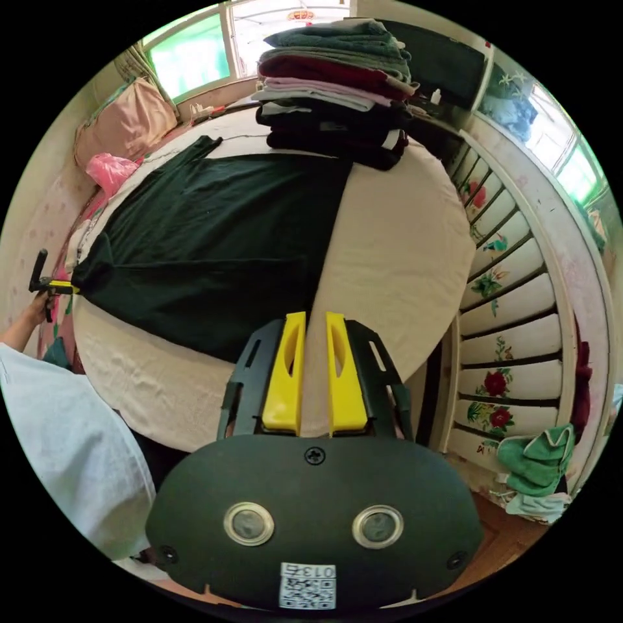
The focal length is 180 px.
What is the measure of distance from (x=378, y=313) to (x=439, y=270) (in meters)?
0.131

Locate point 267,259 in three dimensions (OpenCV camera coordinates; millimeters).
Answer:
(-61, -78, 231)

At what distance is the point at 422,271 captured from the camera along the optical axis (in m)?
0.232

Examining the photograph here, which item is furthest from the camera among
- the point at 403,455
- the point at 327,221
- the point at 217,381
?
the point at 327,221

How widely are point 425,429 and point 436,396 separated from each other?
192 millimetres

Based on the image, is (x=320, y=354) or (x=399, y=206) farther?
(x=399, y=206)

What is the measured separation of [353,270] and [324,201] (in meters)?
0.134

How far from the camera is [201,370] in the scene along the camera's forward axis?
201mm

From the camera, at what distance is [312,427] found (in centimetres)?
18.2

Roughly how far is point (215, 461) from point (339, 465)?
0.038 meters

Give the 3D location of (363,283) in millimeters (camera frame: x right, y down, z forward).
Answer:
(64, -45, 227)

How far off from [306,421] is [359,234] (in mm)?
259

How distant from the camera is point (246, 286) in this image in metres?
0.222

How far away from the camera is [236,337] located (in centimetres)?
20.7

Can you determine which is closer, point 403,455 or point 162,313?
point 403,455

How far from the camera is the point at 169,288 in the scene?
0.226m

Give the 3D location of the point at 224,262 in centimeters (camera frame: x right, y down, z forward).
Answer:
(-12.5, -7.9, 23.2)

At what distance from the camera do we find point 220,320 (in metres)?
0.212

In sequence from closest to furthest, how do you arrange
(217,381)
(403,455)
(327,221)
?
1. (403,455)
2. (217,381)
3. (327,221)

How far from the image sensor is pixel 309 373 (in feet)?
0.653

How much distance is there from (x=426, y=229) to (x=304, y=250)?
214 millimetres

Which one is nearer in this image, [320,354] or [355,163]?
[320,354]

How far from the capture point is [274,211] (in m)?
0.254
